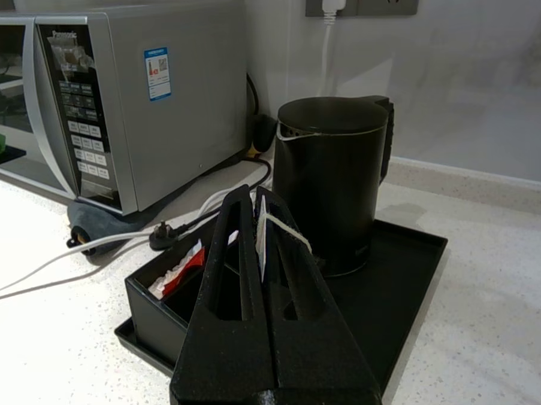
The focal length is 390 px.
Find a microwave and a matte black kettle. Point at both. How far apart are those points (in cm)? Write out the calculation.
Microwave: at (102, 87), depth ≈ 46.1 cm
Matte black kettle: at (334, 132), depth ≈ 38.0 cm
Offset across the image ≈ 26.1 cm
Depth offset = 46.1 - 38.0 = 8.1 cm
Total distance = √(offset across the image² + depth offset²) = √(26.1² + 8.1²) = 27.3 cm
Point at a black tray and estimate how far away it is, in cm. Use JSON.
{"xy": [379, 294], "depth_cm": 43.2}
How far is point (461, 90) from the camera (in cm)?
55.7
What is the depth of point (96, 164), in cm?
53.6
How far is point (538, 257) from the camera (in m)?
0.48
